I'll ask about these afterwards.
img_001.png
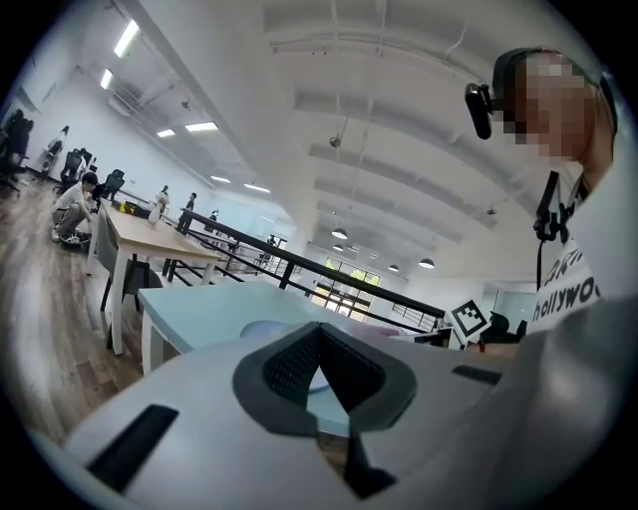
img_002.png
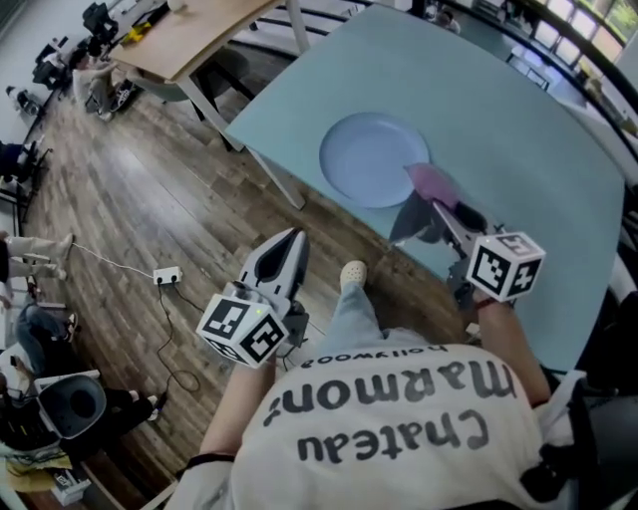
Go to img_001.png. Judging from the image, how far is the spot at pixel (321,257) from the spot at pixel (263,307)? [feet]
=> 20.1 ft or so.
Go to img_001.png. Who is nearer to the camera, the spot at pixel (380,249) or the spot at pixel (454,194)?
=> It's the spot at pixel (454,194).
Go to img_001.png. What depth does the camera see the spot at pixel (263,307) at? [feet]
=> I'd estimate 1.9 ft.
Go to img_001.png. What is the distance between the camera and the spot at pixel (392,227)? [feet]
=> About 18.9 ft from the camera.
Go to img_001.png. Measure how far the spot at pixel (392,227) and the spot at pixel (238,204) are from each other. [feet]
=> approx 20.8 ft
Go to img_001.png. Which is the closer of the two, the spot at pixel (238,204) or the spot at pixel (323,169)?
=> Going with the spot at pixel (323,169).
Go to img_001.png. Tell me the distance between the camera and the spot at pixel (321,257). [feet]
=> Roughly 22.0 ft from the viewpoint.
